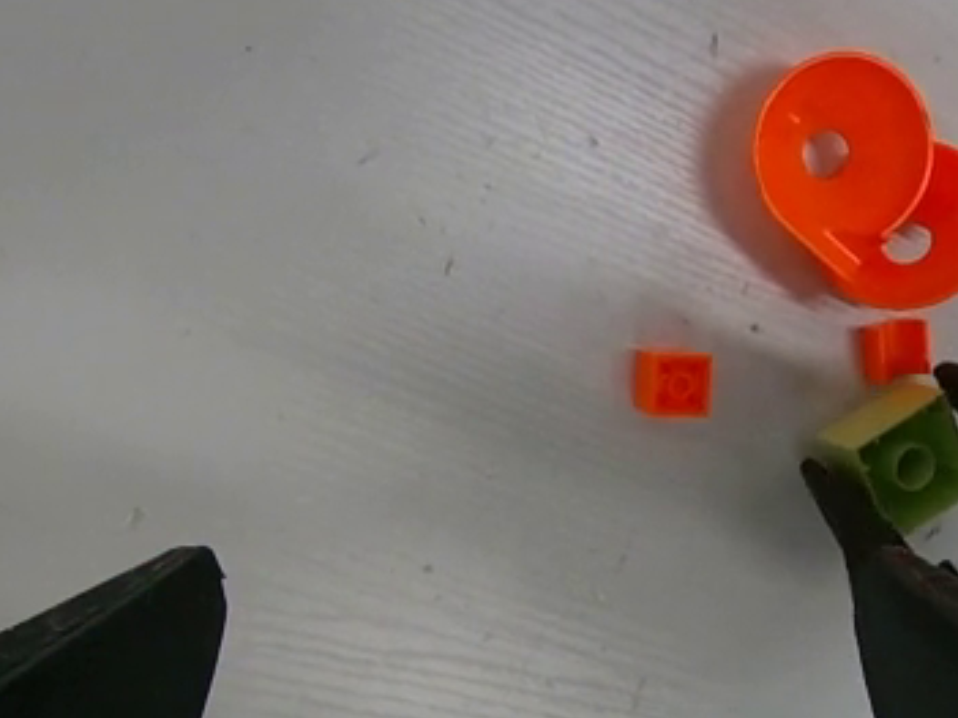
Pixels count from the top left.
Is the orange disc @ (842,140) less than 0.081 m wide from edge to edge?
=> Yes
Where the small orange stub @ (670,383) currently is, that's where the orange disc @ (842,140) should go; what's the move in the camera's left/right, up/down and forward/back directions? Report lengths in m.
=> Left: 0.046 m, then down: 0.064 m, then back: 0.010 m
